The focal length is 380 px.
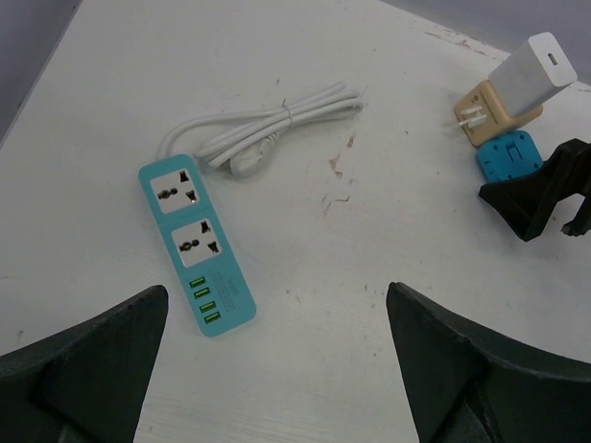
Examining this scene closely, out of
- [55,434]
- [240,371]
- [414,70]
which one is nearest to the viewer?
[55,434]

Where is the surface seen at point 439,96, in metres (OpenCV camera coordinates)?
(0.171, -0.148, 0.441)

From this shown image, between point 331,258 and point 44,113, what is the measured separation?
0.994ft

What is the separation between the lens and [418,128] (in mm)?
424

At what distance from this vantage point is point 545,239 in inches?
16.46

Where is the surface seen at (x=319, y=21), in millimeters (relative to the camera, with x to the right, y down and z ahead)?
(29, -233, 436)

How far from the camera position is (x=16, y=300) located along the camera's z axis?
12.07 inches

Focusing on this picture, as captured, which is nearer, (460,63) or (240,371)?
(240,371)

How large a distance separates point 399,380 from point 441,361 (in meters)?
0.285

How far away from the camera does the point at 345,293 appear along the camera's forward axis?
14.14 inches

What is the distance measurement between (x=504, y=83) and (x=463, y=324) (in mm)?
357

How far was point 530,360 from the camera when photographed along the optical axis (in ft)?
0.238

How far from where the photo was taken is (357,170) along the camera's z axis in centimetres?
39.5

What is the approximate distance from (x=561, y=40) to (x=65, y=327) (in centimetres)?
65.6

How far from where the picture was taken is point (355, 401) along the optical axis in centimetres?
33.5

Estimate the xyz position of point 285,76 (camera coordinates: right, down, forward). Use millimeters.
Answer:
(-11, -158, 409)

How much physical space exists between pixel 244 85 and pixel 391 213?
205 millimetres

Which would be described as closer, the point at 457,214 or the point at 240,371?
the point at 240,371

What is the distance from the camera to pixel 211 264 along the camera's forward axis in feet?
1.028

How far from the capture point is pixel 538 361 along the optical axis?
7.1 centimetres

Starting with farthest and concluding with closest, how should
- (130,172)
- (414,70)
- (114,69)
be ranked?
1. (414,70)
2. (114,69)
3. (130,172)

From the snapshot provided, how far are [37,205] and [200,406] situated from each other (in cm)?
22.5

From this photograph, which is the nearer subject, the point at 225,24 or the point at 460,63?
the point at 225,24
